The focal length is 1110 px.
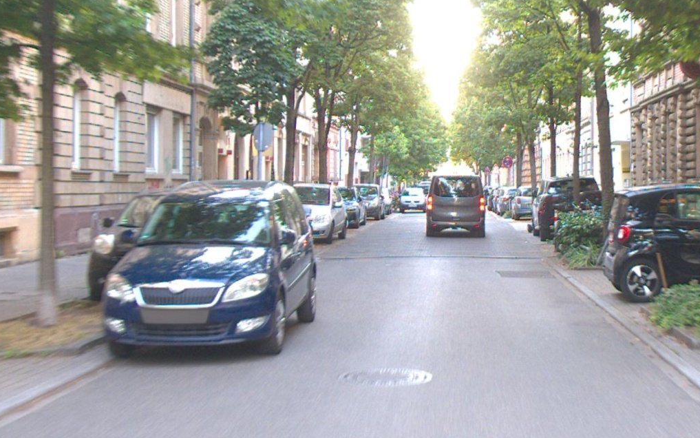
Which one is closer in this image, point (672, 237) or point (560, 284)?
point (672, 237)

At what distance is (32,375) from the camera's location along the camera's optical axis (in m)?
10.0

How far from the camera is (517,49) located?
37529mm

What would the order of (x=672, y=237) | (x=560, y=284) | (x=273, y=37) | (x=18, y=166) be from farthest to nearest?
(x=273, y=37) → (x=18, y=166) → (x=560, y=284) → (x=672, y=237)

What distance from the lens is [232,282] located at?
1029 centimetres

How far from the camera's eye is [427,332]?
1239cm

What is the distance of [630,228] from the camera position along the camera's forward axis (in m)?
14.8

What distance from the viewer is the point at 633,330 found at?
12450mm

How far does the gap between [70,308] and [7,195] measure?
6468mm

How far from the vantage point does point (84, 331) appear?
12720 millimetres

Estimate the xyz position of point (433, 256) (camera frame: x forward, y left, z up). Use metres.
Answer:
(26.15, -1.96, -0.84)

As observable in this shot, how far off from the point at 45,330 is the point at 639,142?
32046 mm

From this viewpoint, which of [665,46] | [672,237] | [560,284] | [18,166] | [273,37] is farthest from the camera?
[273,37]

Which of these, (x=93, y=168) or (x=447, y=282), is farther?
(x=93, y=168)

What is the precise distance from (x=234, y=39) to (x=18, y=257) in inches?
251

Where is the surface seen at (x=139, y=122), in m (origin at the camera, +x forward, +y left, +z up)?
(29.25, 5.34, 2.35)

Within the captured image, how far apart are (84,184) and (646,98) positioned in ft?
67.0

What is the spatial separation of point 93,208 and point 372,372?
657 inches

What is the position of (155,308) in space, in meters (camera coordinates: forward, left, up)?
(10.16, 1.71, -0.75)

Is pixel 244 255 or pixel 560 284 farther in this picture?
pixel 560 284

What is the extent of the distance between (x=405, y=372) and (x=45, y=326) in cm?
477

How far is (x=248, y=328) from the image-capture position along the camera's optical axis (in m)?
10.3

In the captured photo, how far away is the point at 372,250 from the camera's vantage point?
28.6 m
